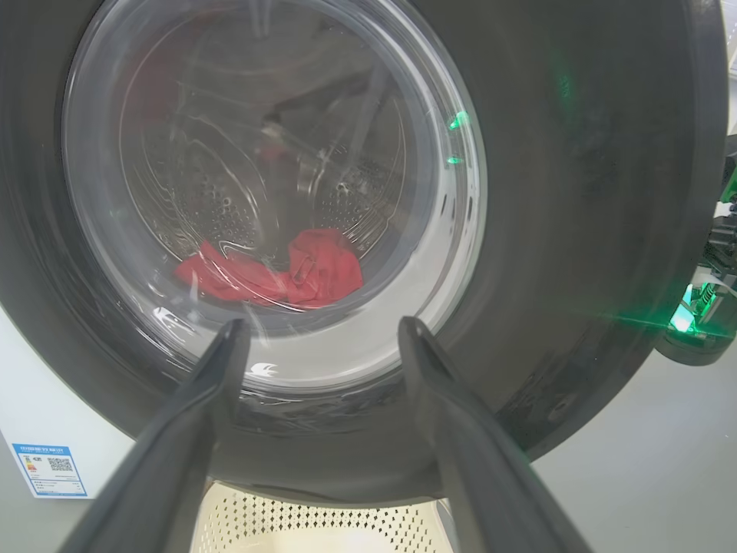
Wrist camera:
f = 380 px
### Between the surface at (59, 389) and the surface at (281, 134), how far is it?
36.5 centimeters

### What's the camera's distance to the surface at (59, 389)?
36.3 centimeters

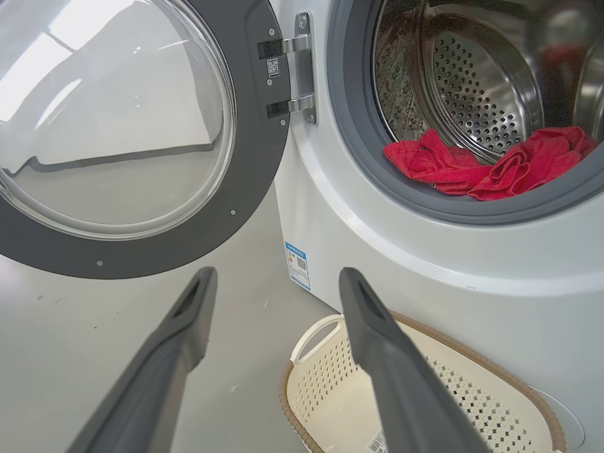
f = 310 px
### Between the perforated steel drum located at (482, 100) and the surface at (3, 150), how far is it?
77.2 centimeters

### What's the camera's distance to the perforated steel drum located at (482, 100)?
65.8 centimeters

